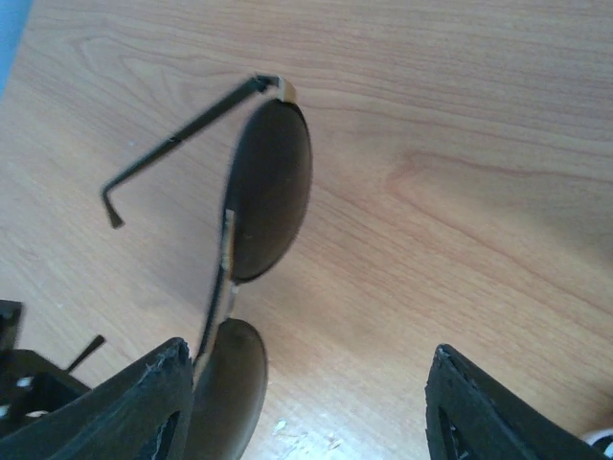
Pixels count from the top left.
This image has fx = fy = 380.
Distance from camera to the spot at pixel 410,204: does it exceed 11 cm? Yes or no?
yes
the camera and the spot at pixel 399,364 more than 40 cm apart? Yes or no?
no
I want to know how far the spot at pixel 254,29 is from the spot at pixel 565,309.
21.8 cm
